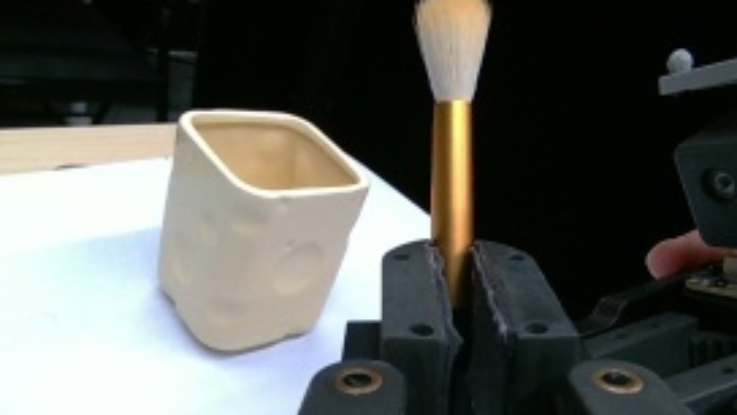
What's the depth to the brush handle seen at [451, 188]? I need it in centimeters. 11.1 cm.
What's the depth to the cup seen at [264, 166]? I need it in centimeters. 34.8 cm.
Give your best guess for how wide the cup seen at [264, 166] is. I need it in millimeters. 97 mm.
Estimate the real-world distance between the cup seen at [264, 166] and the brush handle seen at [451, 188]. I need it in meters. 0.261 m.
